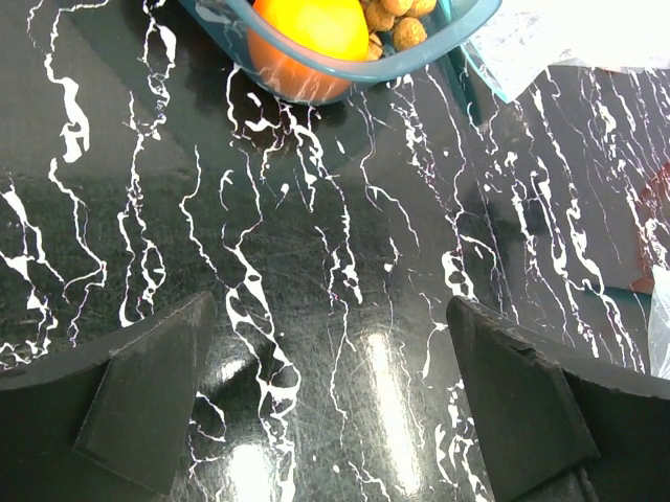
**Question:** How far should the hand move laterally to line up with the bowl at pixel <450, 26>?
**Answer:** right by 7.8 centimetres

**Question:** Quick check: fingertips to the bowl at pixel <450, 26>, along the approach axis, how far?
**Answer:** 21.4 centimetres

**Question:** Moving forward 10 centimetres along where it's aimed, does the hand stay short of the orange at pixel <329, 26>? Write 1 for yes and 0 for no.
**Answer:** 1

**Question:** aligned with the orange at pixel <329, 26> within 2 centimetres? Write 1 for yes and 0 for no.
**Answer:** 0

